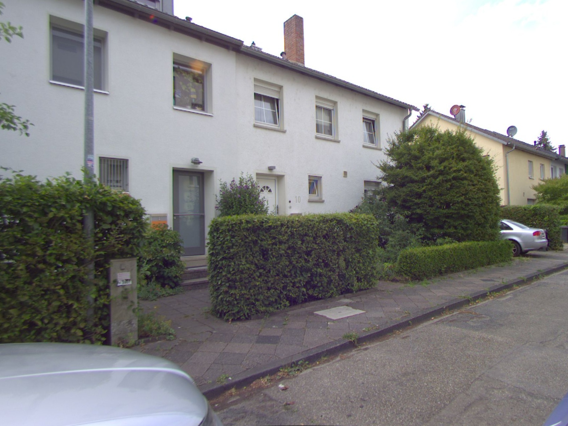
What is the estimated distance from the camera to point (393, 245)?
362 inches

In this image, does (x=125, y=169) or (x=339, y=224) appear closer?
(x=339, y=224)

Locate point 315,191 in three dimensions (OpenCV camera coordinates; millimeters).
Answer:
(1061, -684, 11725)

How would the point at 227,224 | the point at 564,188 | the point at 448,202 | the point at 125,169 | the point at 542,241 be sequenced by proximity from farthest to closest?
the point at 564,188, the point at 542,241, the point at 448,202, the point at 125,169, the point at 227,224

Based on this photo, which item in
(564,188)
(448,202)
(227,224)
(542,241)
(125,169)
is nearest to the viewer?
(227,224)

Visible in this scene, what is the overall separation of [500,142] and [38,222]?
79.3 ft

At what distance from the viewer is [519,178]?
22365 millimetres

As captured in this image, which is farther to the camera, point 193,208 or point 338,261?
point 193,208

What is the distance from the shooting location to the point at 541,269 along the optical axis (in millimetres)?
9068

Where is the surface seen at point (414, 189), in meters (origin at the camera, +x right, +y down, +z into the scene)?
(3.92, -0.67, 10.39)

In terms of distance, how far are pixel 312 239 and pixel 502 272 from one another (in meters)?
5.60

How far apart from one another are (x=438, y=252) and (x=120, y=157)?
778 centimetres

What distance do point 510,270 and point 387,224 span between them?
137 inches

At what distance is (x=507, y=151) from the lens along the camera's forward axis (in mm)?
21281

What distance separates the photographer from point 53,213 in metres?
3.87

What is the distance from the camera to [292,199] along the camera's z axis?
431 inches

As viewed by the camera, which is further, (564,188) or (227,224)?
(564,188)

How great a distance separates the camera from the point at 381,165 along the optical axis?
11.9 meters

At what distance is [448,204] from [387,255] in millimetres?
2437

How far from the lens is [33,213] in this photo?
12.3 feet

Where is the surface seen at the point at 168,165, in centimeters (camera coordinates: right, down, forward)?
(-275, -109, 855)

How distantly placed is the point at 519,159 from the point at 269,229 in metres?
23.3

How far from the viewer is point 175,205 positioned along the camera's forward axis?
9013mm
